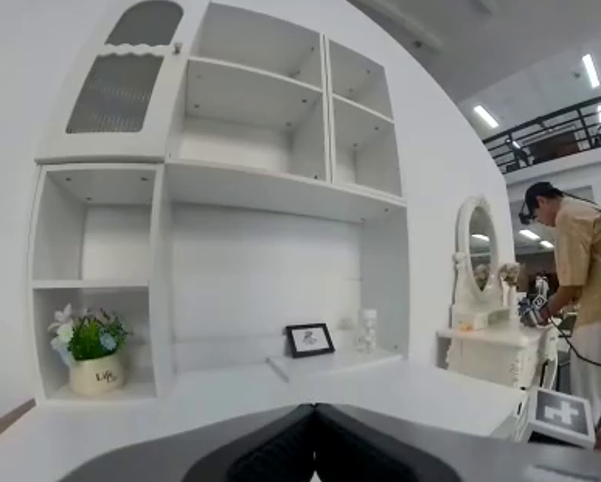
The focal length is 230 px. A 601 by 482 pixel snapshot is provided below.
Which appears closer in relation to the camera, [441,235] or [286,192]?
[286,192]

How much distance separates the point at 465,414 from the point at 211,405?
496 mm

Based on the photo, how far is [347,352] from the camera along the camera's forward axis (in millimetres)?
711

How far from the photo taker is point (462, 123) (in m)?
1.625

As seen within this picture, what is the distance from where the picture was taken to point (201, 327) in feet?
2.097

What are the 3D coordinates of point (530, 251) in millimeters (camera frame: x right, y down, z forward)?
(6742, -59, 5219)

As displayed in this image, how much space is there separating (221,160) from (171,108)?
29.6 cm

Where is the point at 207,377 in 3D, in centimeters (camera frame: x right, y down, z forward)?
(-25.7, 35.1, 53.5)

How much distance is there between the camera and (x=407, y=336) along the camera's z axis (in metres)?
0.656

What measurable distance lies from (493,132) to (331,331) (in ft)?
20.108

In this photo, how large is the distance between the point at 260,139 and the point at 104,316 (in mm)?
721

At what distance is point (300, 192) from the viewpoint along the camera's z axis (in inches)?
25.81

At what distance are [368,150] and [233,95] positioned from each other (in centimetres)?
52.7

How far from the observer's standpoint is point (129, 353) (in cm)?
53.3

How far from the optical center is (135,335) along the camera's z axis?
21.88 inches

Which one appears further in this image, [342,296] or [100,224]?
[342,296]

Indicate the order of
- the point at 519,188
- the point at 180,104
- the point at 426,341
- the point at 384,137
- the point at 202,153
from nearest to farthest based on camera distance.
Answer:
the point at 180,104 < the point at 202,153 < the point at 384,137 < the point at 426,341 < the point at 519,188

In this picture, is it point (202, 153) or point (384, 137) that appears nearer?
point (202, 153)

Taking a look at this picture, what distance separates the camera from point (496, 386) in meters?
0.376

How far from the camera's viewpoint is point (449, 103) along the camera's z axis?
5.232ft

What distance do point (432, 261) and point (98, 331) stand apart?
1342mm

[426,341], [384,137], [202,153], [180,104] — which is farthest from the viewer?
[426,341]

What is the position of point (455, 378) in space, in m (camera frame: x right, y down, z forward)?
(0.400, 0.336, 0.456)
